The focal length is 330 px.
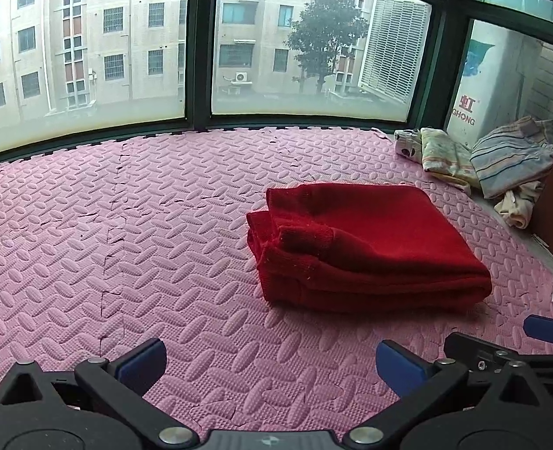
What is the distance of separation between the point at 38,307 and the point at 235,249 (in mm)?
223

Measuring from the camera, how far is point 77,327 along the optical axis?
0.799 feet

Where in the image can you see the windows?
[200,37]

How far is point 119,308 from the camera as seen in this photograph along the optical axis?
0.887 ft

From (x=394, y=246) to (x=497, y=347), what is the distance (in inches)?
6.70

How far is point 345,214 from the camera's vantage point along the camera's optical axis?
332mm

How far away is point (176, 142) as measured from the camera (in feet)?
1.95

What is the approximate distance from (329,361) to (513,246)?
0.39m

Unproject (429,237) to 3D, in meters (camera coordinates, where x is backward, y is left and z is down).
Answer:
(-0.325, -0.164, 0.010)

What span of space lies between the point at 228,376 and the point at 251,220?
0.14m

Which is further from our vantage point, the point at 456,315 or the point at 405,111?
the point at 405,111

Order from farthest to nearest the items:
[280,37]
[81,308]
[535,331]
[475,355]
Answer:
[280,37], [81,308], [535,331], [475,355]

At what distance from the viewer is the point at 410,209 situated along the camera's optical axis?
0.36 meters

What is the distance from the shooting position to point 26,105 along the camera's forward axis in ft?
1.72

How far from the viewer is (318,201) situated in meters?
0.33

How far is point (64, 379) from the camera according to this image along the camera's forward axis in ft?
0.24

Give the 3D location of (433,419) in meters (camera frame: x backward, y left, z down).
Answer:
(-0.057, -0.036, 0.042)

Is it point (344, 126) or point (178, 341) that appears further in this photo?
point (344, 126)
